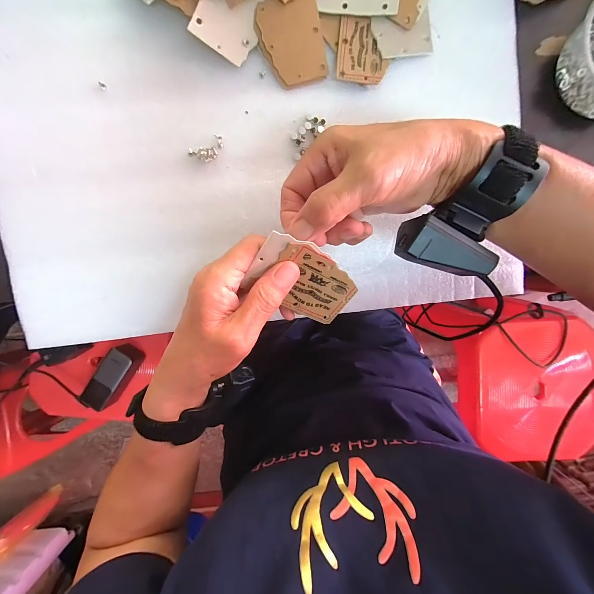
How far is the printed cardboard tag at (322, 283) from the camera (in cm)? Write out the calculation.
Edges: (279, 253), (343, 308)
Real span ≈ 6.4 cm
Span in pixels = √((343 - 279)² + (308 - 253)²) = 84 px
Focal length ≈ 260 px
Distance from the camera = focal length · real span / span in pixels = 260 · 6.4 / 84 = 19.8 cm
